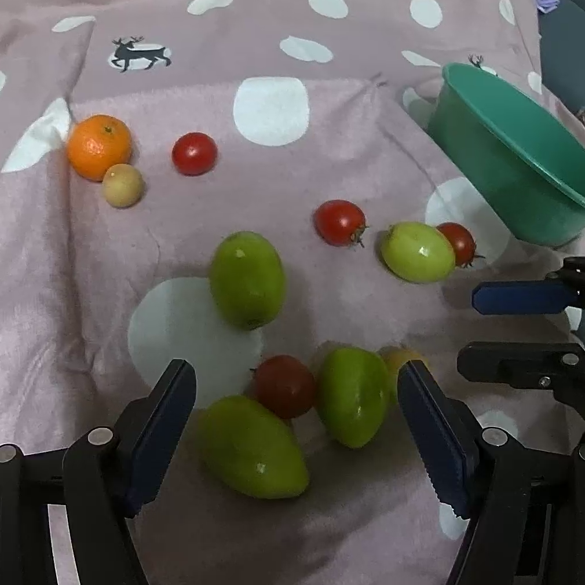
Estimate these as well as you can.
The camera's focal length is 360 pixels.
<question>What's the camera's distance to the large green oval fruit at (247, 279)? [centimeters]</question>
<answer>15.8 cm</answer>
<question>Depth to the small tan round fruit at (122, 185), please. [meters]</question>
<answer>0.186 m</answer>
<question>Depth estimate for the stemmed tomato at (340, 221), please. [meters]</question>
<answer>0.207 m</answer>
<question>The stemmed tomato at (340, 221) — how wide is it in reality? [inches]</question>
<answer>1.3 in</answer>
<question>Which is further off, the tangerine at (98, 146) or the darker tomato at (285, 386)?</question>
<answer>The tangerine</answer>
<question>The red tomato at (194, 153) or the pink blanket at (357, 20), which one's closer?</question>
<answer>The red tomato</answer>
